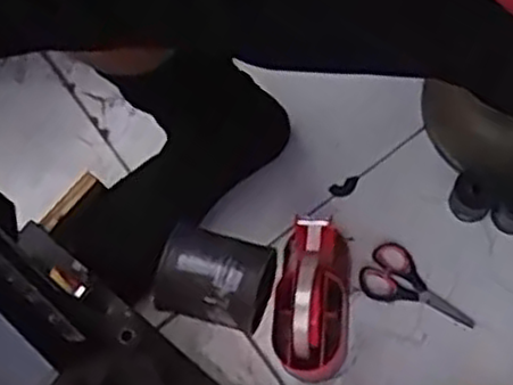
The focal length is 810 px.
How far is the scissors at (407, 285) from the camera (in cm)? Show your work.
Edge pixels: (390, 242), (471, 329)
Real size across the view ≈ 12.2 cm
Size in the image = √((471 - 390)² + (329 - 242)²) = 119 px
Depth = focal length × real size / size in the image = 810 × 12.2 / 119 = 83.0 cm
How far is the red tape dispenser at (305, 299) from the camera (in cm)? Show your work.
Edge pixels: (316, 219), (307, 382)
Real size across the view ≈ 15.6 cm
Size in the image = √((316 - 307)² + (382 - 219)²) = 163 px
Depth = focal length × real size / size in the image = 810 × 15.6 / 163 = 77.5 cm
